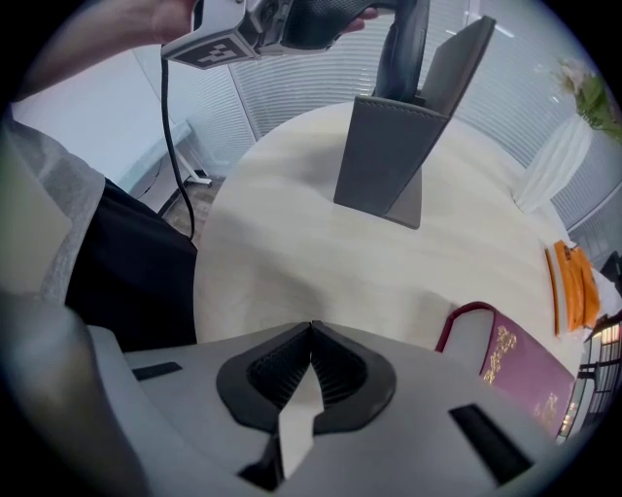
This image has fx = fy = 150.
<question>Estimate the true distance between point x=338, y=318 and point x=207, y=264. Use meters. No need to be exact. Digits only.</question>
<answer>0.15</answer>
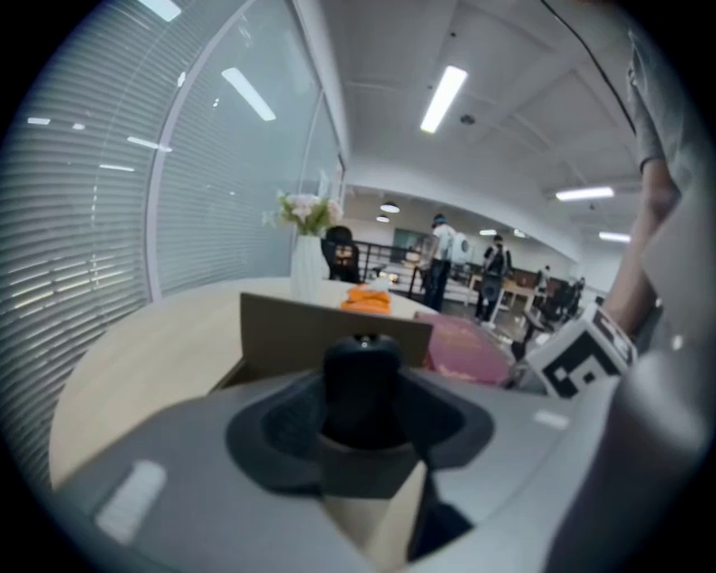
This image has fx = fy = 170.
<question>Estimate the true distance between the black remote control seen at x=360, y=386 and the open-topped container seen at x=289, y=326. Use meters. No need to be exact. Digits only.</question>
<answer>0.07</answer>
